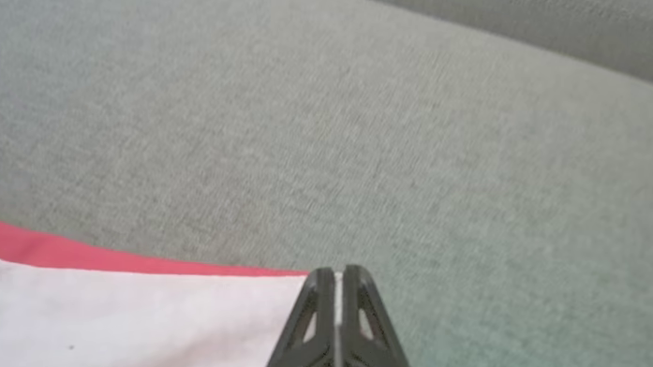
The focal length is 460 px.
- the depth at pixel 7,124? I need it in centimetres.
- about 20.3 cm
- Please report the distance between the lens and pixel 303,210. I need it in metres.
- about 0.174 m
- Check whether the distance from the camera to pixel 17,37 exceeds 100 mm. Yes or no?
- yes
